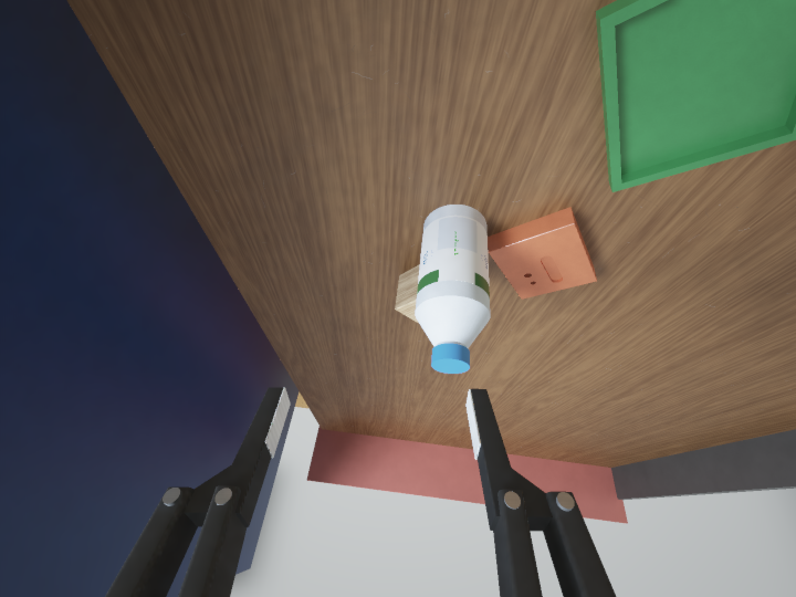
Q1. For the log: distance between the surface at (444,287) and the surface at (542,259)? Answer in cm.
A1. 13.7

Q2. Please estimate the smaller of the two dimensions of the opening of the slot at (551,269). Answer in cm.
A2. 1.2

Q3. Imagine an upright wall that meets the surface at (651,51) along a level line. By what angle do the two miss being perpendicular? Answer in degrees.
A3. 0

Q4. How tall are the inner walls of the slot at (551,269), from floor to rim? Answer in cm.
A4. 0.3

